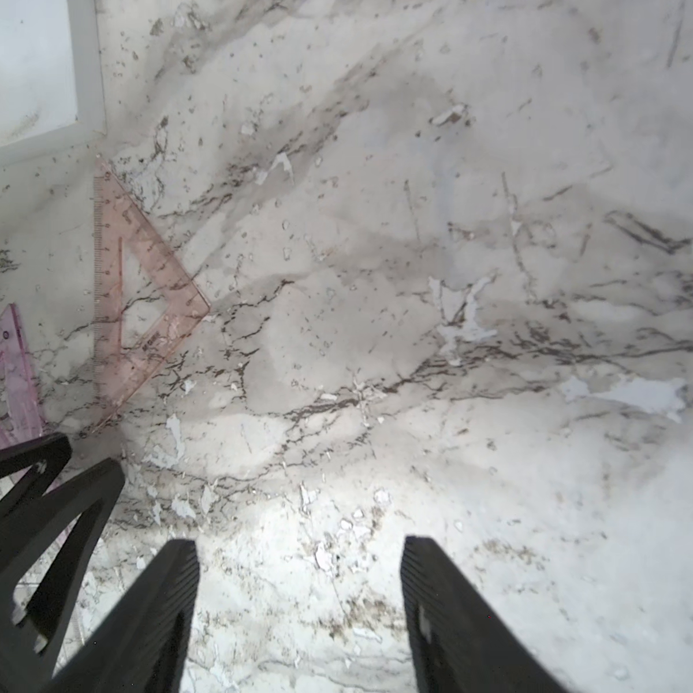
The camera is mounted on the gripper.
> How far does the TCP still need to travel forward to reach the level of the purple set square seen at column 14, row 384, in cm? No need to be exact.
11
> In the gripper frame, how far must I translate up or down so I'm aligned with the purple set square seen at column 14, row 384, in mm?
23 down
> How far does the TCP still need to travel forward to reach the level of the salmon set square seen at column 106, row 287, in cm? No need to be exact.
11
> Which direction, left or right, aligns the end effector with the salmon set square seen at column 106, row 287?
left
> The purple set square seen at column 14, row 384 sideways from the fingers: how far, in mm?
149 to the left
